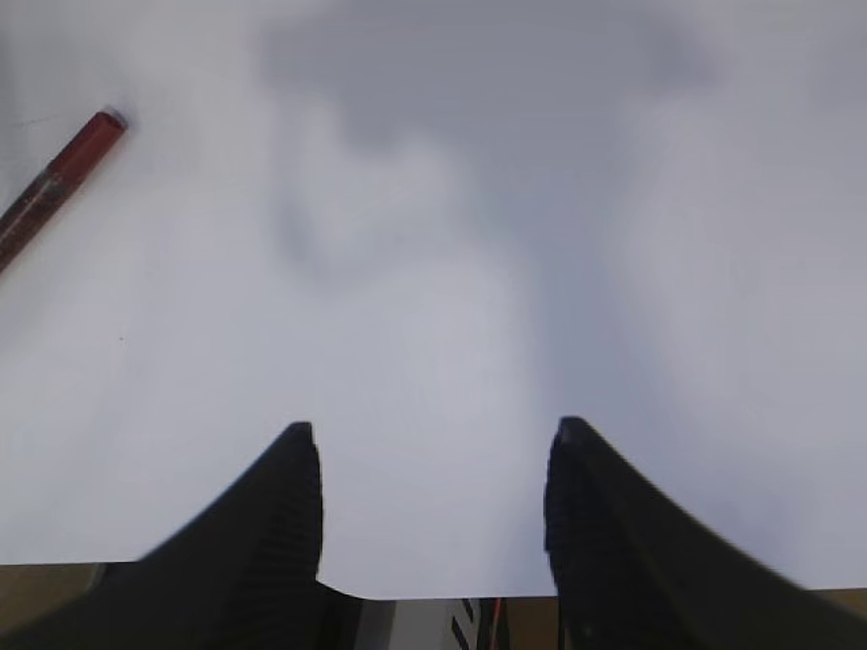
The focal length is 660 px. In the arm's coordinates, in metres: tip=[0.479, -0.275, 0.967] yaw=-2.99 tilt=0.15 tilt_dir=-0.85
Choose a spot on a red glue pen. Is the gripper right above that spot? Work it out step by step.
Red glue pen: pixel (54, 190)
Where the gripper would land: (454, 239)
Error right in the image: about -0.166 m
Error up in the image: about 0.019 m
Image right, in the arm's axes = (cos(yaw), sin(yaw)) = (cos(-2.99), sin(-2.99)) = (-0.989, -0.151)
Image up, in the arm's axes = (-sin(yaw), cos(yaw)) = (0.151, -0.989)
Move = error right * image right + error up * image up = -0.166 * (-0.989, -0.151) + 0.019 * (0.151, -0.989) = (0.167, 0.006) m
Goal = tip + move = (0.479, -0.275) + (0.167, 0.006) = (0.646, -0.269) m
Distance to move = sqrt(0.167^2 + 0.006^2) = 0.167 m
Lined up (within 0.02 m)? 0.167 >= 0.02, so no
